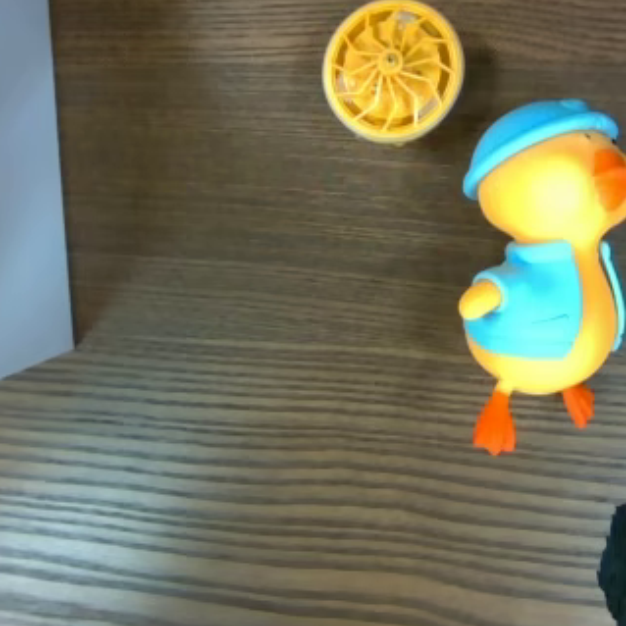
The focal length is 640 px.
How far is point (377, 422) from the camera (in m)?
0.276
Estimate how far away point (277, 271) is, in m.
0.275
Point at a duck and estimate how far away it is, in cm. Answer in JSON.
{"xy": [554, 183], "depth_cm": 20.7}
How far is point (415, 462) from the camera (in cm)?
27.6
